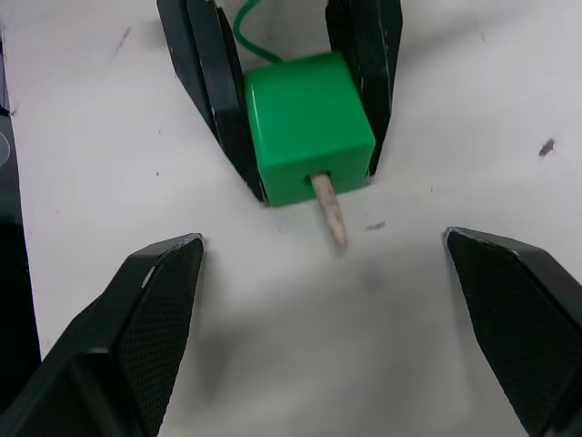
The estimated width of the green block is 1 inch.
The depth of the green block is 3 inches.
